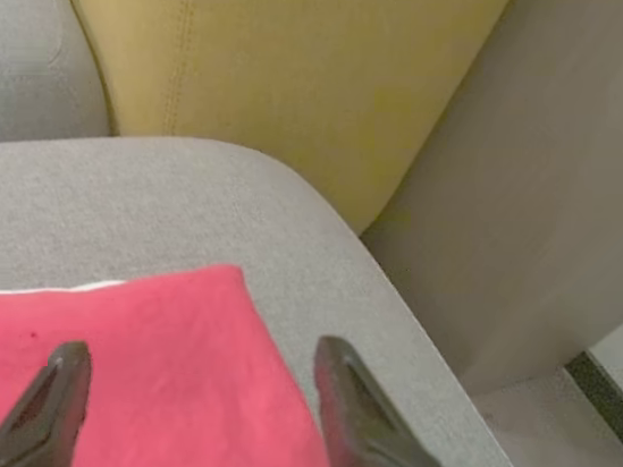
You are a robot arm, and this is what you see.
Question: Camera-wise, the point at (x=31, y=192) or the point at (x=148, y=113), which is closer?
A. the point at (x=148, y=113)
B. the point at (x=31, y=192)
Answer: B. the point at (x=31, y=192)

Question: Say the depth of the point at (x=163, y=210).
A. 0.154 meters
B. 0.589 meters
C. 0.079 meters
D. 0.301 meters
Answer: D. 0.301 meters

Question: What's the additional depth of the point at (x=427, y=299) compared with the point at (x=550, y=146)?
A. 0.158 meters
B. 0.085 meters
Answer: A. 0.158 meters

Question: How far into the scene is the point at (x=586, y=348), counting from the camera?
A. 1.176 meters
B. 0.342 meters
C. 0.779 meters
D. 0.517 meters
Answer: C. 0.779 meters

